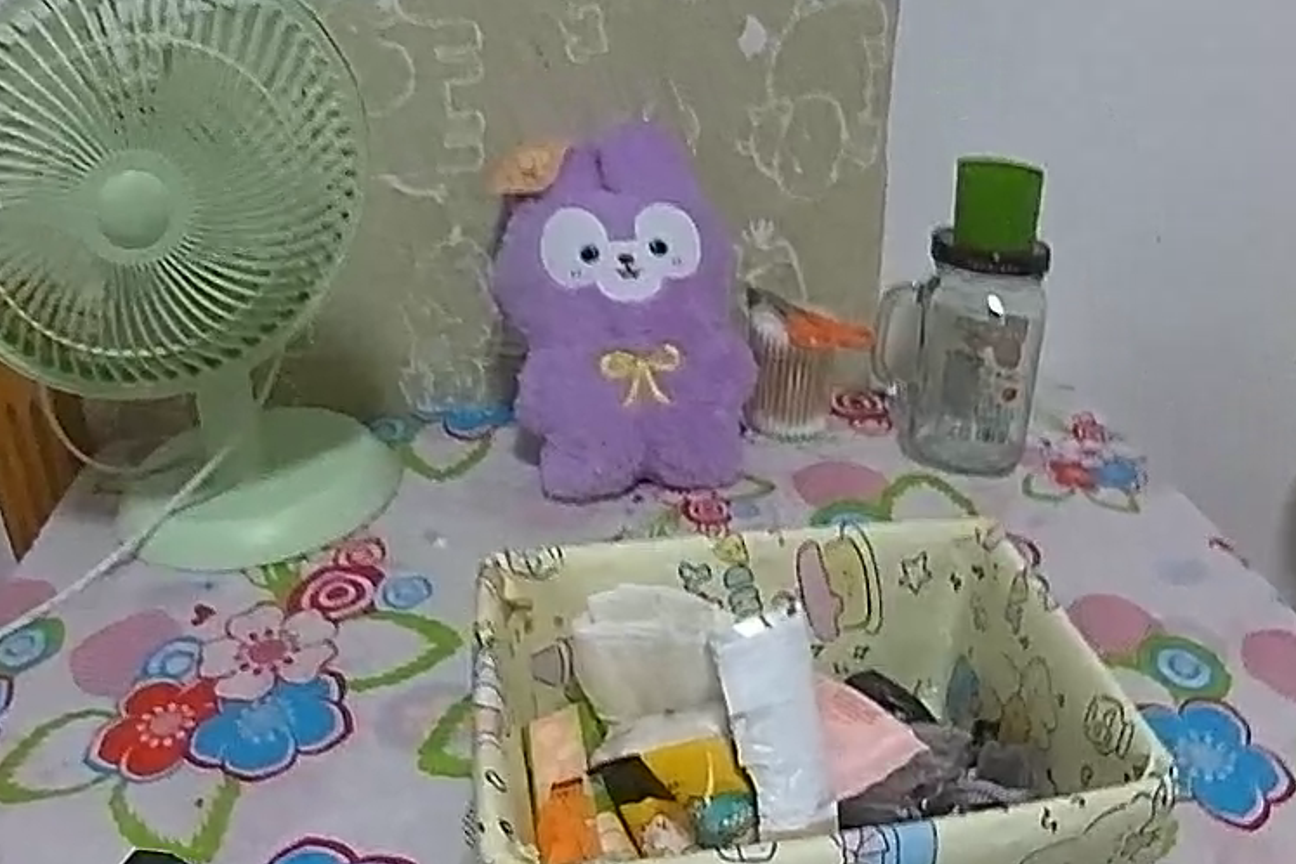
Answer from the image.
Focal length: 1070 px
Working left-to-right across the frame, which of the purple plush toy and the green desk fan gets handled last, the green desk fan or the purple plush toy? the purple plush toy
Suppose this picture is shown in an ordinary, unmirrored preview. Does the green desk fan appear on the right or left side of the purple plush toy? left
